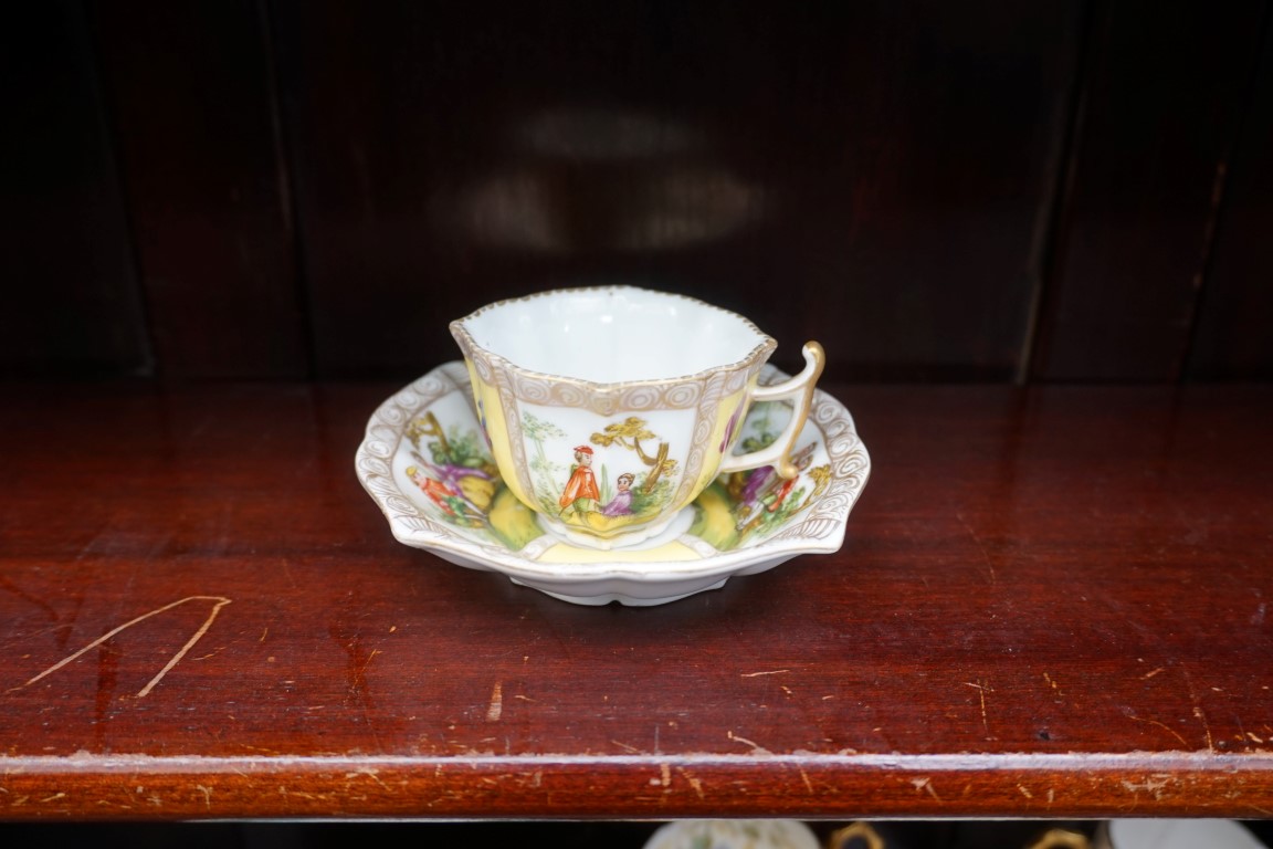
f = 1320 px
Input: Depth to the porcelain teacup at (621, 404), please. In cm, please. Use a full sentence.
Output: Seen from the camera, the porcelain teacup at (621, 404) lies at a depth of 32.1 cm.
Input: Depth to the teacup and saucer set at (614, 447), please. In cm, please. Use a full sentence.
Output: Seen from the camera, the teacup and saucer set at (614, 447) lies at a depth of 32.9 cm.
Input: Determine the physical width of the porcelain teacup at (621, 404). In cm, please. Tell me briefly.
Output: Edge to edge, the porcelain teacup at (621, 404) spans 8.7 cm.
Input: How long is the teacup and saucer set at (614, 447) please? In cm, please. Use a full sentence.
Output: The overall length of the teacup and saucer set at (614, 447) works out to 13.4 cm.
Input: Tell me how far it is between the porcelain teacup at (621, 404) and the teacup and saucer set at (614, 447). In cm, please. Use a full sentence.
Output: A straight line from the porcelain teacup at (621, 404) to the teacup and saucer set at (614, 447) would be 1.4 cm long.
